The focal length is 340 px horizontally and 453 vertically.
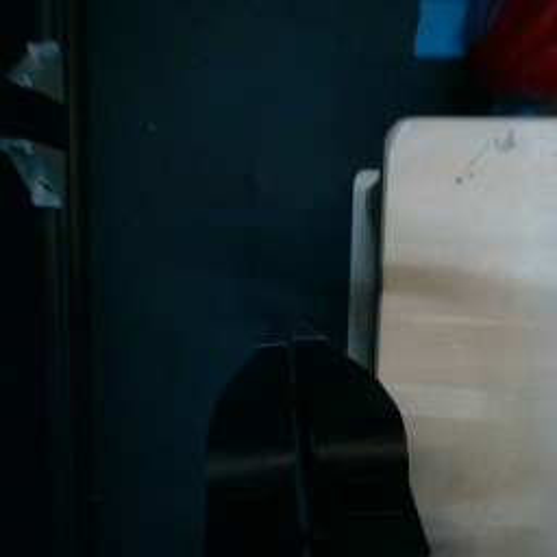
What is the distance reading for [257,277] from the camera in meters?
0.238

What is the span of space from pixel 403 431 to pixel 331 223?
0.166 meters

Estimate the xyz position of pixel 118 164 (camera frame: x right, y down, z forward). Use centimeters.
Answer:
(-11.7, -6.4, 24.2)

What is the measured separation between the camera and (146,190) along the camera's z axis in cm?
24.2

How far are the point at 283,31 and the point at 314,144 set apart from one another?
59 millimetres

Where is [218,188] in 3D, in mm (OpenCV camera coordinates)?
(-43, -49, 236)

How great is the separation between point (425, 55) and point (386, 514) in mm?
216

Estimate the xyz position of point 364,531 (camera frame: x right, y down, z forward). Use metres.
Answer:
(0.016, 0.036, 0.065)

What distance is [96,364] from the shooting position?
0.849 ft

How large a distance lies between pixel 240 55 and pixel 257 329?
14.0 cm

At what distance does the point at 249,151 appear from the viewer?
0.758ft

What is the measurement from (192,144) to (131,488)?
0.667 ft

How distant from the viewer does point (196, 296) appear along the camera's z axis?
0.245m

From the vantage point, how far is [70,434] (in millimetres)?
260

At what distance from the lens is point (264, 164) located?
23.1cm

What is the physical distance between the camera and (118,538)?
270 millimetres

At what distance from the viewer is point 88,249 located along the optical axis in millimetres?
251

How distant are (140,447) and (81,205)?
0.471ft
